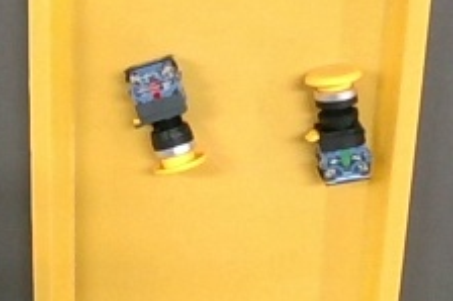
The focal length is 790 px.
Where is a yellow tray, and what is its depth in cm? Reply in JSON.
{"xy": [235, 271], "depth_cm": 59.6}
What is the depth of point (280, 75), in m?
0.556
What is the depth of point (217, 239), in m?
0.589
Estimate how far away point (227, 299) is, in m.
0.602
